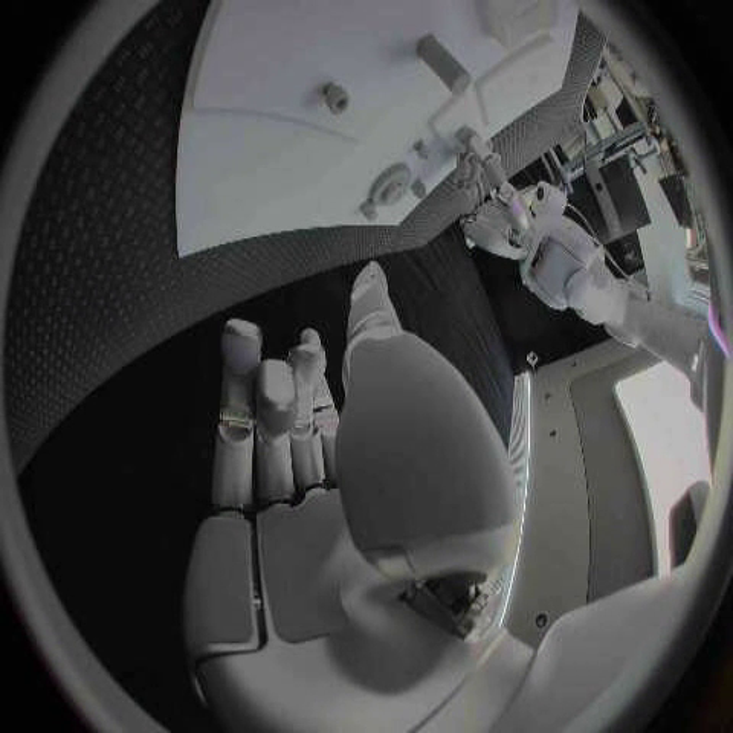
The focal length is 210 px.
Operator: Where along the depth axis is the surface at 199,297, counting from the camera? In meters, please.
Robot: about 0.197 meters
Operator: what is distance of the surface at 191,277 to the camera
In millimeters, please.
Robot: about 163 millimeters
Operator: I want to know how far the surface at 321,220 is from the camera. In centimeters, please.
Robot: about 24.0 centimeters
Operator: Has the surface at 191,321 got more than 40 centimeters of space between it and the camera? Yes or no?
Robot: no
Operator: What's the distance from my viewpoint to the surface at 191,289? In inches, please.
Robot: about 6.9 inches
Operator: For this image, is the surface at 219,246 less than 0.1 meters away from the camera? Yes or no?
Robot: no
